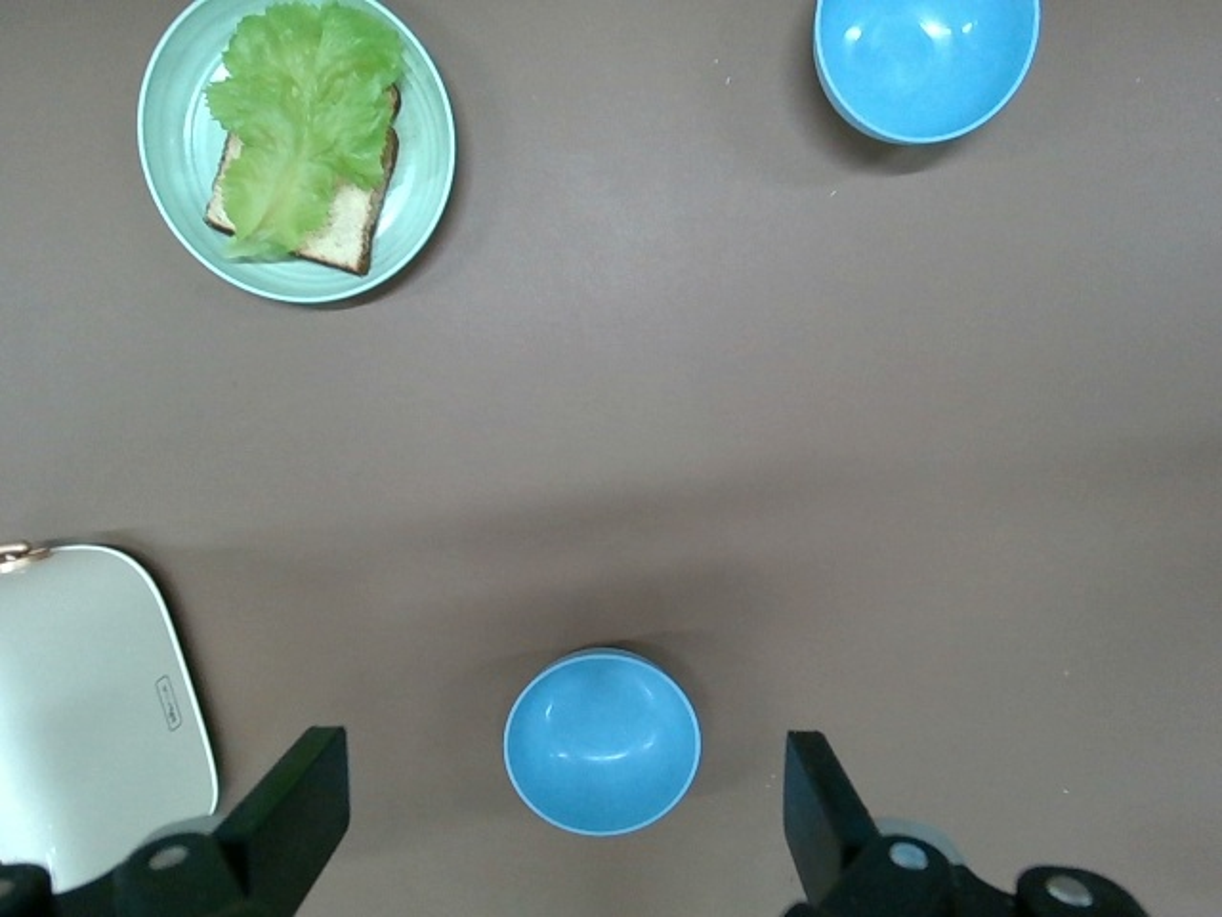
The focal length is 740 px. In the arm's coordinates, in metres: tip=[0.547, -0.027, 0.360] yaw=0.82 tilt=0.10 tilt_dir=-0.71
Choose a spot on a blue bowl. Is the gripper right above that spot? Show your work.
Blue bowl: at (600, 734)
Spot straight below the gripper: (599, 461)
Gap right in the image ≈ -0.004 m
Gap up in the image ≈ -0.202 m
Image right, in the arm's axes = (cos(yaw), sin(yaw)) = (cos(0.82), sin(0.82)) = (0.682, 0.731)
Image up, in the arm's axes = (-sin(yaw), cos(yaw)) = (-0.731, 0.682)
Move = gap right * image right + gap up * image up = -0.004 * (0.682, 0.731) + (-0.202) * (-0.731, 0.682) = (0.145, -0.141) m
Target = tip + move = (0.547, -0.027) + (0.145, -0.141) = (0.692, -0.168) m
Distance to move = sqrt(0.145^2 + (-0.141)^2) = 0.202 m
Lined up (within 0.02 m)? 0.202 >= 0.02, so no
